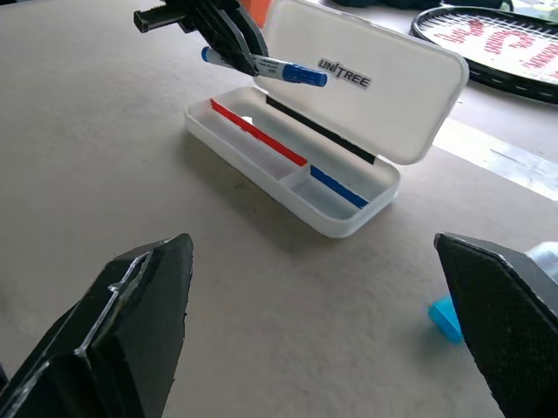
The camera's distance to point (268,96) comes out to 35 cm.
Measured from the camera, point (127,41) is 44 cm away.
Checking point (90,212) against point (477,257), the farther from the camera turns out to be point (90,212).
Point (460,219) lies at roughly 25 cm from the camera.
The depth of point (447,366) is 18 cm.
From the lens, point (235,257) is about 23 cm away.
The segment joining point (268,96) and point (477,257) has a length of 30 cm.
